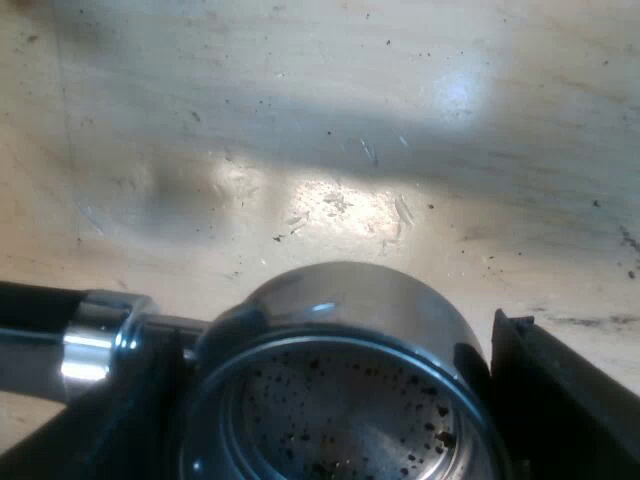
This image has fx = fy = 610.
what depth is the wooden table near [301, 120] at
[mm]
About 222 mm
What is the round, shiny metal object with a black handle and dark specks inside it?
It appears to be an espresso portafilter with scattered coffee grounds in its basket.
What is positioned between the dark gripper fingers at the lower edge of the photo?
A metal portafilter
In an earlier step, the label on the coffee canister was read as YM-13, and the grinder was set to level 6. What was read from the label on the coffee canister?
The label on the coffee canister was read as YM-13.
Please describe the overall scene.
A metal portafilter with a black handle is seen between two dark gripper fingers at the bottom of the view. Beneath it is a light, worn wooden surface with scratches, scattered dark specks and bright reflections. Dark specks are also visible inside the metal basket.
